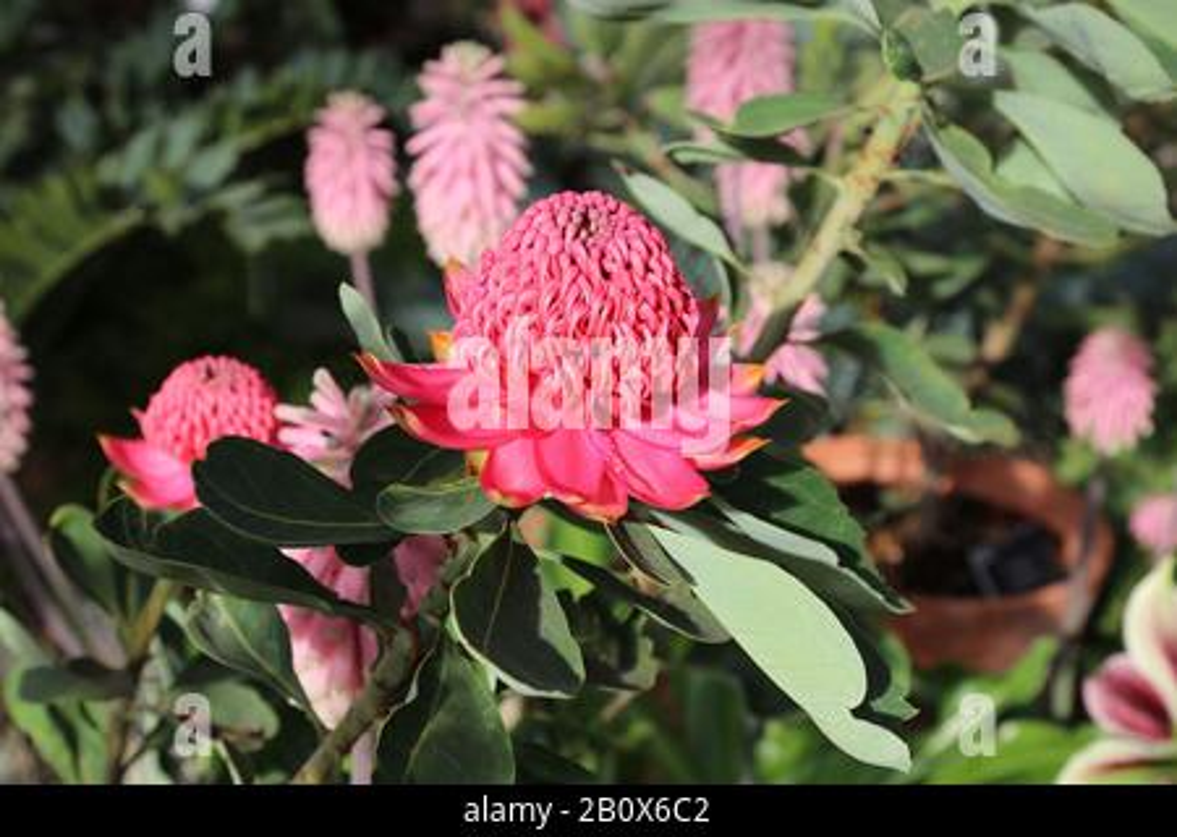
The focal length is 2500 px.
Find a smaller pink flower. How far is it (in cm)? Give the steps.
Location: (466, 153)
Opposite edges: (464, 260), (472, 43)
Apparent span = √((472 - 464)² + (260 - 43)²) = 217 px
Physical span ≈ 9.2 cm
Depth = focal length × physical span / apparent span = 2500 × 9.2 / 217 = 106.0 cm
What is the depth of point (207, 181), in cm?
148.2
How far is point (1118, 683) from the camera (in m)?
1.20
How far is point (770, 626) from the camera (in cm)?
79.8
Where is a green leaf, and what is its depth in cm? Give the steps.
Location: (215, 561)
Opposite edges: (98, 519), (391, 621)
Apparent span = √((391 - 98)² + (621 - 519)²) = 310 px
Physical span ≈ 10.4 cm
Depth = focal length × physical span / apparent span = 2500 × 10.4 / 310 = 83.9 cm
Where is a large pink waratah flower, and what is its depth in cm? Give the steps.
Location: (581, 370)
Opposite edges: (451, 296), (754, 448)
Apparent span = √((754 - 451)² + (448 - 296)²) = 339 px
Physical span ≈ 10.9 cm
Depth = focal length × physical span / apparent span = 2500 × 10.9 / 339 = 80.4 cm
